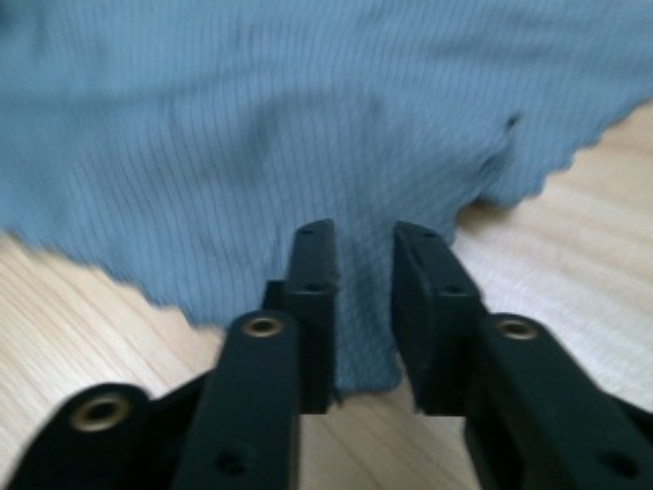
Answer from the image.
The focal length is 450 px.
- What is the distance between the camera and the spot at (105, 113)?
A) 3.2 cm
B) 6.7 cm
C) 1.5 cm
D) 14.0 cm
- D
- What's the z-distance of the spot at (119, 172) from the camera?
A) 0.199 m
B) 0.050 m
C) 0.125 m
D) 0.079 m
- C
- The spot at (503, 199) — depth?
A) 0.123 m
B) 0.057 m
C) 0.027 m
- A
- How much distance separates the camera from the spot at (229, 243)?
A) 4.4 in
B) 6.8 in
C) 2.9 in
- A
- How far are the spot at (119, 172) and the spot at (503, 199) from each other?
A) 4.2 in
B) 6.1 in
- A
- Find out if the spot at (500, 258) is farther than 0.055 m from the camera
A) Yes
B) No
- A
